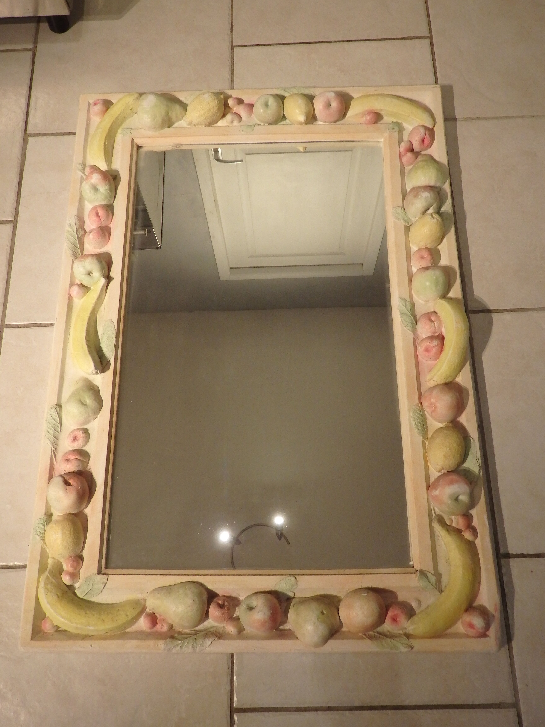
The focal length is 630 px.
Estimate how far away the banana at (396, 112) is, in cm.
130.4
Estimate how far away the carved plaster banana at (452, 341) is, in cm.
102.7
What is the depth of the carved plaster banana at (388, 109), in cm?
130.4
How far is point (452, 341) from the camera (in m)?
1.010
